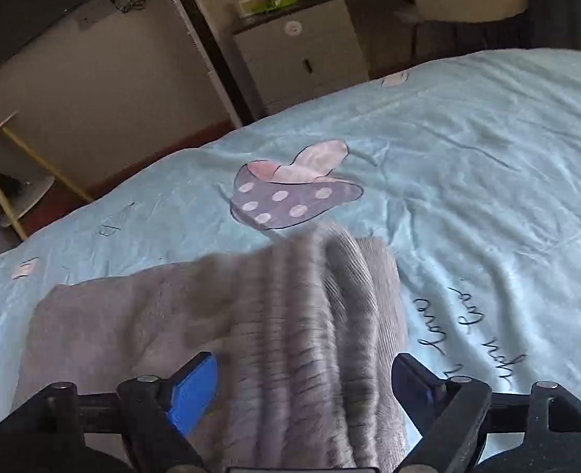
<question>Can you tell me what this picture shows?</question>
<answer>A greyish-brown piece of fabric, partly folded over, lies on a patterned sheet, with black and blue gripper parts at the bottom edge.</answer>
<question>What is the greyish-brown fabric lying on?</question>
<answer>A light blue patterned sheet</answer>
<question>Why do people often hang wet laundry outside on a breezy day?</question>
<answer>Moving air carries moisture away, so the laundry dries faster.</answer>
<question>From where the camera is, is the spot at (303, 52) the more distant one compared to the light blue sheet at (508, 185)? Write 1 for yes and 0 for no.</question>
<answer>1</answer>
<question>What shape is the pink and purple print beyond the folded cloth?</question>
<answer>It looks like a cartoon mushroom or cupcake, with a spotted lower part and a rounded pink part.</answer>
